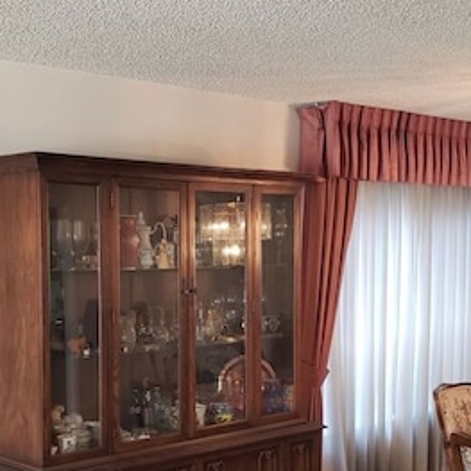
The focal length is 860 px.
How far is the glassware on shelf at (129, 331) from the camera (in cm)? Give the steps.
Endpoints: (128, 310), (129, 352)
Real size ≈ 16.7 cm
Size in pixels = √((129 − 128)² + (352 − 310)²) = 42 px
Distance = focal length × real size / size in pixels = 860 × 16.7 / 42 = 342.0 cm
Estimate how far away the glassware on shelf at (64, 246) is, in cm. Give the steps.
Endpoints: (63, 217), (63, 269)
Real size ≈ 19.1 cm
Size in pixels = 269 − 217 = 52 px
Distance = focal length × real size / size in pixels = 860 × 19.1 / 52 = 315.9 cm
